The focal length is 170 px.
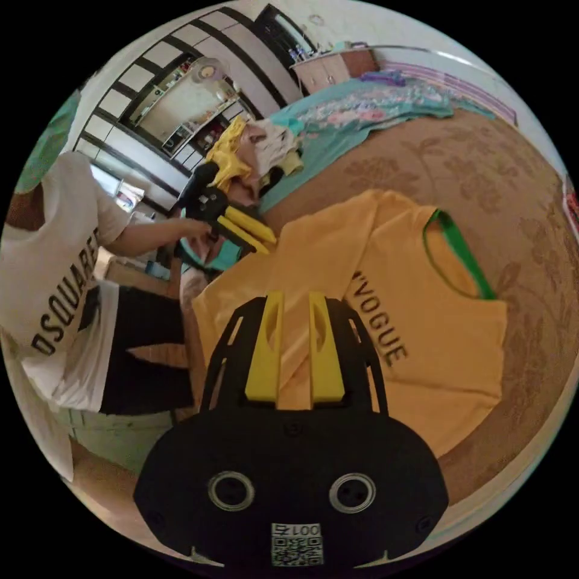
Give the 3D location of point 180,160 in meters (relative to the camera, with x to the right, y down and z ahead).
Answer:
(-2.302, -2.824, 2.398)

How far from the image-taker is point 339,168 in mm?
435

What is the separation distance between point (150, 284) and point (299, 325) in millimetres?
2503

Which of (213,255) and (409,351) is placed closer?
(409,351)

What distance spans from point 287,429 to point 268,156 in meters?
0.737

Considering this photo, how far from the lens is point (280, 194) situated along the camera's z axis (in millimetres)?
522

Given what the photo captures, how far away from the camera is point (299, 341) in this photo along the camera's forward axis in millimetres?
341

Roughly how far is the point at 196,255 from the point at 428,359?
64.5cm

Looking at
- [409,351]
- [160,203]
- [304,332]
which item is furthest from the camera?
[160,203]

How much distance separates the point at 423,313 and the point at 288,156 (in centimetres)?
65.4

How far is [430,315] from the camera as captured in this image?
0.243 metres

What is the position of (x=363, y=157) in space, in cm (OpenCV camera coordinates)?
(23.4, -43.7, 40.2)

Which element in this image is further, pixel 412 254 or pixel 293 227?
pixel 293 227

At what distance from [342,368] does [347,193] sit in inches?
18.66

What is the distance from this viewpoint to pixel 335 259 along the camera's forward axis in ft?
1.173

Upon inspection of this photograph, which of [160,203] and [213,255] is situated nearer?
[213,255]

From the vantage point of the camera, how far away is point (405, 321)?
26.4 cm

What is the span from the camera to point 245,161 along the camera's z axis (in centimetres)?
50.1

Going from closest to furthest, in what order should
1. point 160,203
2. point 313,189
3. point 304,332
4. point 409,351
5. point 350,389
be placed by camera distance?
point 350,389
point 409,351
point 304,332
point 313,189
point 160,203

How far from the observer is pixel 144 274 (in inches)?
73.57

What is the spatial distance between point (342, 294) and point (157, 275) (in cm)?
273.2

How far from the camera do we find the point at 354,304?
31.6cm

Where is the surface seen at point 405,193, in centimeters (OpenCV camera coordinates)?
(28.9, -25.6, 32.0)
